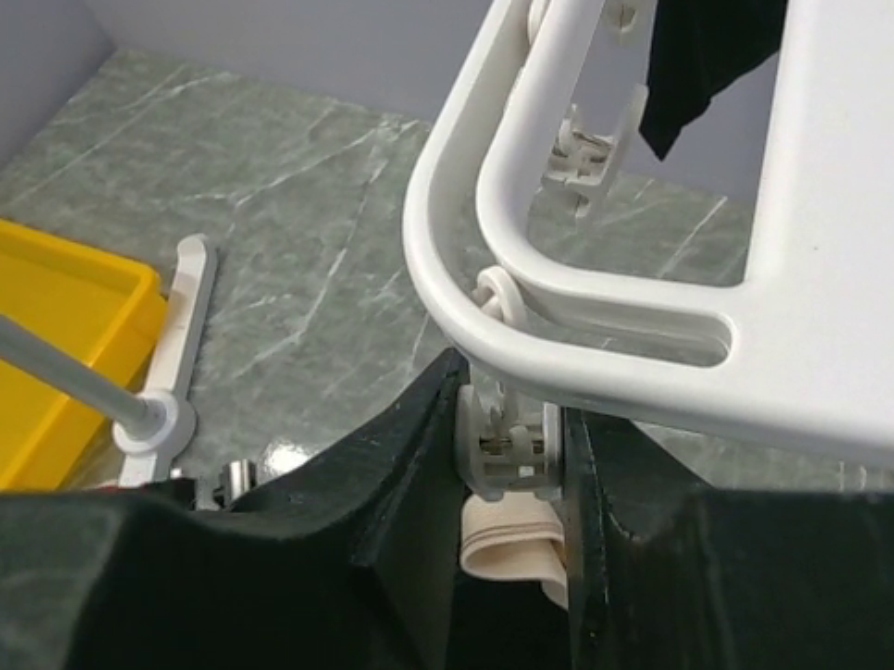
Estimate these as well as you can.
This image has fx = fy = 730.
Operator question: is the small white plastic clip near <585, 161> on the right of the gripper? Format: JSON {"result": true}
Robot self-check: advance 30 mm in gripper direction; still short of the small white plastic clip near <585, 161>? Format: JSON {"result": true}
